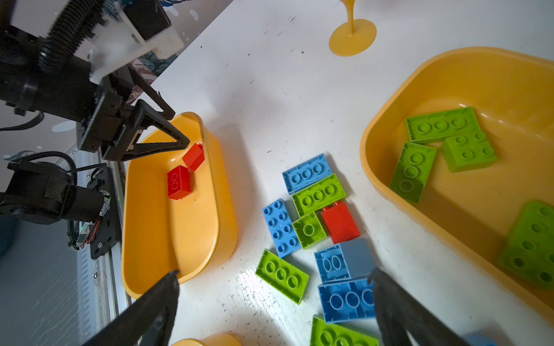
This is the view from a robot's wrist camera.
After rotating the image 180 degrees, does the green lego at (416,159) appear to the left of the blue brick at (314,169)?
Answer:
yes
If the picture were flipped upside down, would the blue brick at (314,169) be below the green brick at (287,279)?
Answer:
yes
Seen from the camera, does reaching the green lego at (416,159) from its left put the hand between the blue brick at (314,169) and the green lego at (416,159)?
Answer:
yes
